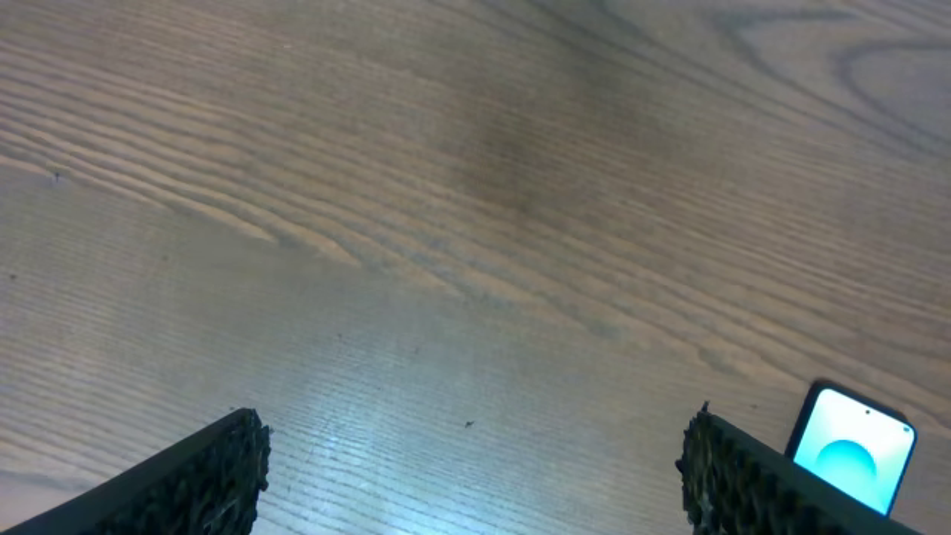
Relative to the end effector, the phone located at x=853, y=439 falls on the right.
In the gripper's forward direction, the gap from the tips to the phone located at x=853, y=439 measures 7 in.
